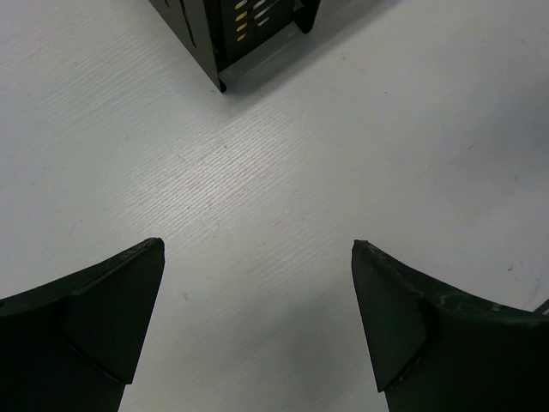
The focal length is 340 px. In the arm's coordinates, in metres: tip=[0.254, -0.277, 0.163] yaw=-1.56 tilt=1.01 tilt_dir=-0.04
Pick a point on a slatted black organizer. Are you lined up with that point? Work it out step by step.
Slatted black organizer: at (220, 30)
Where the gripper would land if lowered straight down: (249, 248)
Error right in the picture ≈ -0.023 m
Error up in the picture ≈ 0.157 m
Picture right, in the arm's axes = (cos(yaw), sin(yaw)) = (cos(-1.56), sin(-1.56)) = (0.011, -1.000)
Picture up, in the arm's axes = (-sin(yaw), cos(yaw)) = (1.000, 0.011)
Move = error right × picture right + error up × picture up = -0.023 × (0.011, -1.000) + 0.157 × (1.000, 0.011) = (0.157, 0.025) m
New position = tip + move = (0.254, -0.277) + (0.157, 0.025) = (0.411, -0.252) m
Length of the move = √(0.157² + 0.025²) = 0.159 m
Lined up (within 0.02 m)? 0.159 ≥ 0.02, so no
